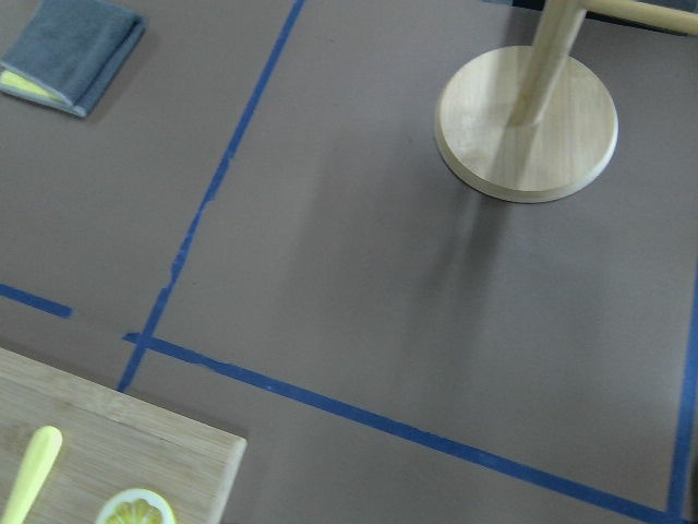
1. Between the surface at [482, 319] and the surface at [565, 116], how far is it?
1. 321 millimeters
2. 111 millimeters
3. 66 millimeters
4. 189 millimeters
4. 189 millimeters
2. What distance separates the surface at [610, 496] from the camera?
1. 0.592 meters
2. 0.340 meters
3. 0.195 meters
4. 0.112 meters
2. 0.340 meters
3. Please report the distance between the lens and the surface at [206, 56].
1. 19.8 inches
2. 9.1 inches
1. 19.8 inches
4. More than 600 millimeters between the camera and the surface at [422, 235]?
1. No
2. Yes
1. No
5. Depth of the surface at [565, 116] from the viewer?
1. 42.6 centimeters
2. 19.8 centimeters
1. 42.6 centimeters
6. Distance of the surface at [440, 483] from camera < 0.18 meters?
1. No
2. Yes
1. No
